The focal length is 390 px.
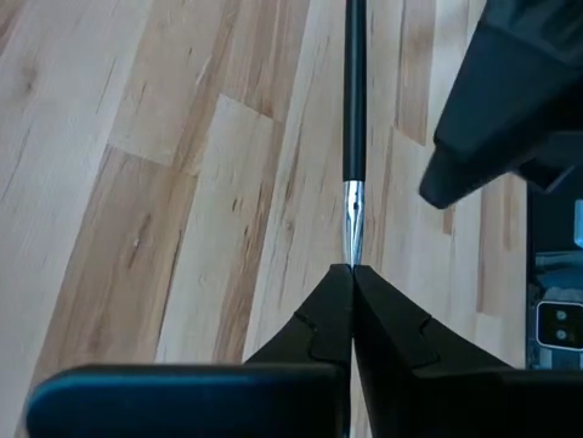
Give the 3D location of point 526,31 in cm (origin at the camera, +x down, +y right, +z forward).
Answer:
(-5.3, 6.6, 10.6)

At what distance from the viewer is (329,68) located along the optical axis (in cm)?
26.4

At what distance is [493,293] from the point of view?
1.164 feet

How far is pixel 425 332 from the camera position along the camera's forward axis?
0.07 metres

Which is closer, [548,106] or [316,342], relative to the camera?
[316,342]

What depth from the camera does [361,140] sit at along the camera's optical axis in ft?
0.35

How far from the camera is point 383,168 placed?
0.28 meters

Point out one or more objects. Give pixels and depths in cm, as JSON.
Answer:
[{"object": "paintbrush", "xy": [351, 134], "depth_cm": 10.7}]

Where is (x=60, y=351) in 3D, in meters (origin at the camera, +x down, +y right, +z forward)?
(0.052, -0.091, 0.158)

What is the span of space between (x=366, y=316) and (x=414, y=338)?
16 mm

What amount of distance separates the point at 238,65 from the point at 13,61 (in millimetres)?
104

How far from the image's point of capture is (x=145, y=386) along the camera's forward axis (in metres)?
0.04

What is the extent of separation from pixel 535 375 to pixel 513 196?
425 mm

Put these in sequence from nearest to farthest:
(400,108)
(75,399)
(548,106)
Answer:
(75,399) → (548,106) → (400,108)

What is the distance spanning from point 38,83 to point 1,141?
0.093 feet

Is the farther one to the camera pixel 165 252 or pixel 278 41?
pixel 278 41

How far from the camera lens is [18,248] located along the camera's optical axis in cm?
15.5

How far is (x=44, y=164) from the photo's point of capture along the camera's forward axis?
0.16 metres
